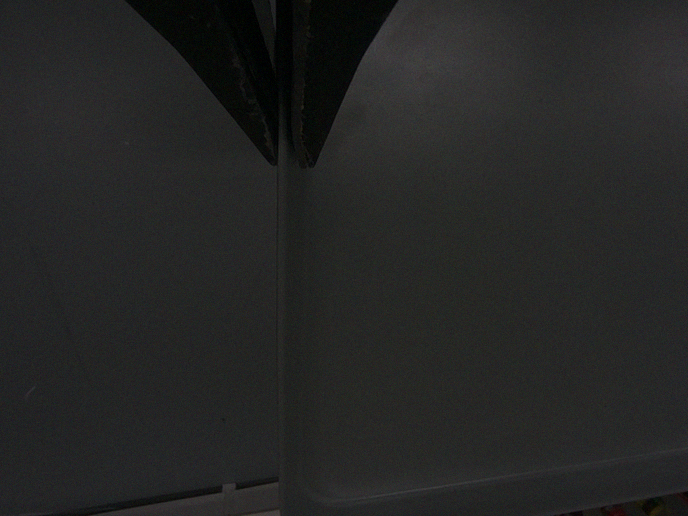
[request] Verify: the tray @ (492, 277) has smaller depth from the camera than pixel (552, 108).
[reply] nope
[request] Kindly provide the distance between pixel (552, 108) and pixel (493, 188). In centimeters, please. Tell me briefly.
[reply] Around 2.6 centimeters, point to point.
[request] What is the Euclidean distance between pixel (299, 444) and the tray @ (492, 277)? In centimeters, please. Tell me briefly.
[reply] Estimated: 8.8 centimeters.
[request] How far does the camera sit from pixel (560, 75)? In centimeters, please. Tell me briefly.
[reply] I'd say 11.1 centimeters.
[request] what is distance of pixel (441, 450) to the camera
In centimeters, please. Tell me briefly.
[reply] The depth is 17.5 centimeters.
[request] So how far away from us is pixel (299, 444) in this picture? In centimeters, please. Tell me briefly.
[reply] 15.2 centimeters or so.
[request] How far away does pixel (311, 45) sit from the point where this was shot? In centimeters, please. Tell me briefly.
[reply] Roughly 6.4 centimeters.
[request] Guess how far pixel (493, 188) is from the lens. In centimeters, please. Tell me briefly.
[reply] The depth is 12.3 centimeters.
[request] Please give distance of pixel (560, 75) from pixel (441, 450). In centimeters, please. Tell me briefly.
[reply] I get 14.4 centimeters.
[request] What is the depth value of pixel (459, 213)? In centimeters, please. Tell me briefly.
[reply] 12.5 centimeters.
